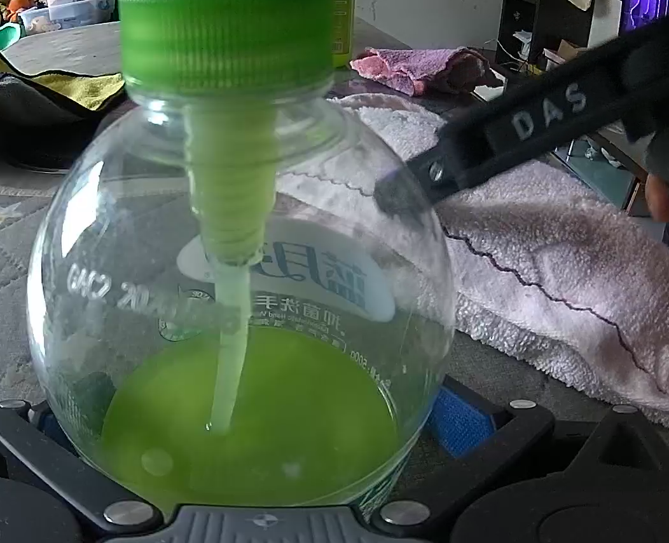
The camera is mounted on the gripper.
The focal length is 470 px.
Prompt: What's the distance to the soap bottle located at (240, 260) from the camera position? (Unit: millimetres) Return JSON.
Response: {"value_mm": 79}

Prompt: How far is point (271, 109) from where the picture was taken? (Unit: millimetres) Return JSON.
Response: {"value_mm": 74}

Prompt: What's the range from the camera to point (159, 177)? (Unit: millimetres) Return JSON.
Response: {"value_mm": 76}

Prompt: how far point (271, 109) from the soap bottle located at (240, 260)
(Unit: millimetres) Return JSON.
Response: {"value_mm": 26}

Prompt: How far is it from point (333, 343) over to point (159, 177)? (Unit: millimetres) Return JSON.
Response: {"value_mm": 43}

